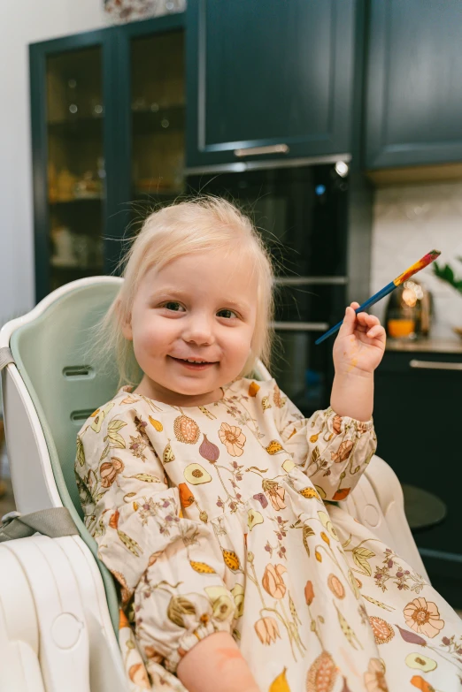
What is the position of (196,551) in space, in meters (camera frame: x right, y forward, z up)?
(-0.04, 0.63, -0.24)

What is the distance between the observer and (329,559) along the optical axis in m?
0.67

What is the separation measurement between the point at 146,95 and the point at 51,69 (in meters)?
0.51

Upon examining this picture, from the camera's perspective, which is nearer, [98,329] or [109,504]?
[109,504]

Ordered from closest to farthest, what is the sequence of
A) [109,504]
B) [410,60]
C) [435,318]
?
[109,504]
[410,60]
[435,318]

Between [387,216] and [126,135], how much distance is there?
112 centimetres

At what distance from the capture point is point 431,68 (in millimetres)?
1687

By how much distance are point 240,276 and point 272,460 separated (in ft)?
0.91

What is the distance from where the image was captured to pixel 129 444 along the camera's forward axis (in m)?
0.71

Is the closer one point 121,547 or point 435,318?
point 121,547

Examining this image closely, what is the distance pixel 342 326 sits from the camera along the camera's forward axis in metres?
0.82

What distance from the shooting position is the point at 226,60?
1890mm

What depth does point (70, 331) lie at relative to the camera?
0.93 m

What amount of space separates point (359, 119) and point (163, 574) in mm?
1610

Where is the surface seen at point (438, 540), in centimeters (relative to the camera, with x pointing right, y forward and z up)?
(65, 171, -61)

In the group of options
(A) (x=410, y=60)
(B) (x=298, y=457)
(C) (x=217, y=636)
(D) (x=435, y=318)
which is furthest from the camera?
(D) (x=435, y=318)

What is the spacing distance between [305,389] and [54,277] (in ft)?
4.45

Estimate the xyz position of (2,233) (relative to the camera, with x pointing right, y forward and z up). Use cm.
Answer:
(-117, 279, 57)

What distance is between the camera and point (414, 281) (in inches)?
78.4

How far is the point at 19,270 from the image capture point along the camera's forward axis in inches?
111

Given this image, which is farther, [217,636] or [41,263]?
[41,263]

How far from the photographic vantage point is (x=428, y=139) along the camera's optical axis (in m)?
1.72

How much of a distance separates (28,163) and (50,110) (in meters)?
0.38
